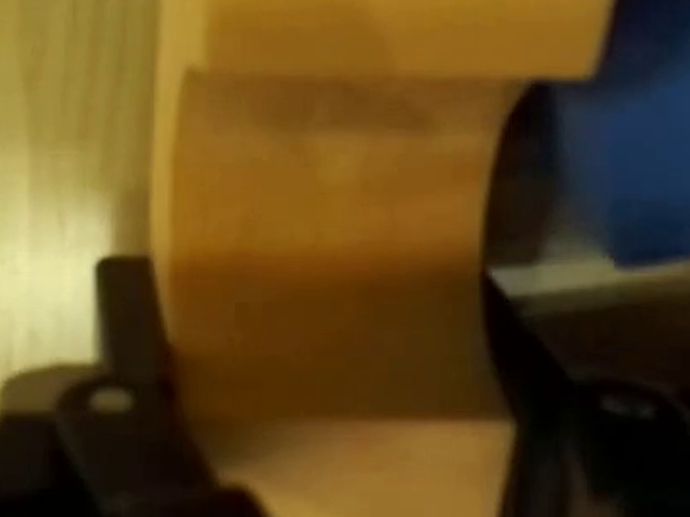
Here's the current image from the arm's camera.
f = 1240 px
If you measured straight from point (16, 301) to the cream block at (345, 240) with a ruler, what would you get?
Roughly 0.063 meters

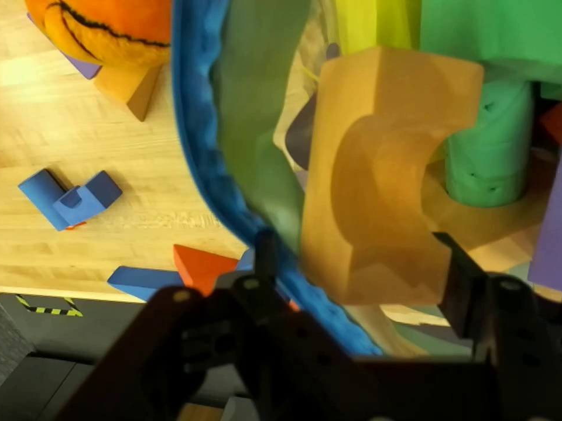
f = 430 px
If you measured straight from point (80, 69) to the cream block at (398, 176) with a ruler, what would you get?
Roughly 0.362 meters

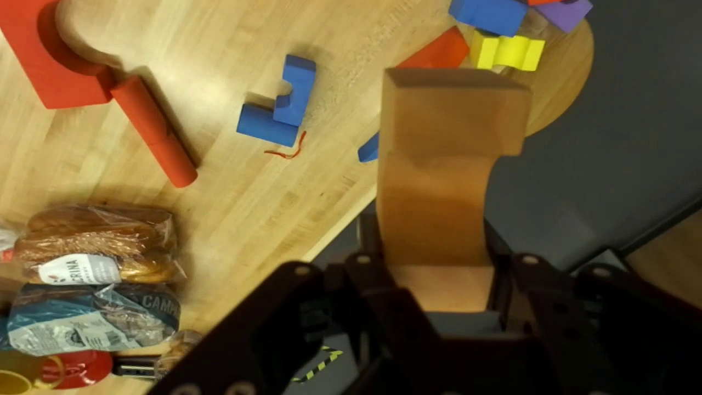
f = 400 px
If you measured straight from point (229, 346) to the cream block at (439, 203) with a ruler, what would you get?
Roughly 0.081 meters

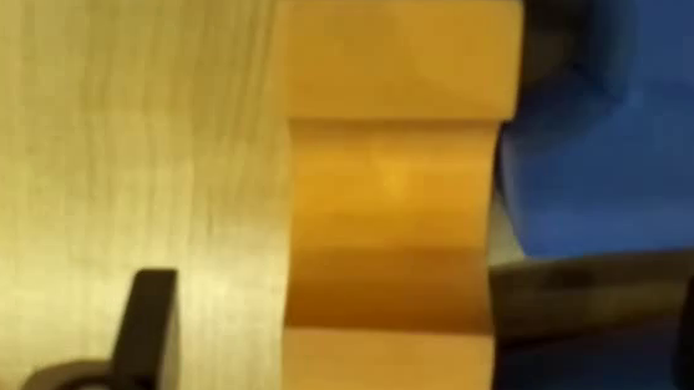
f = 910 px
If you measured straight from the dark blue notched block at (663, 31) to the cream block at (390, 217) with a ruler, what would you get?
Roughly 0.054 meters

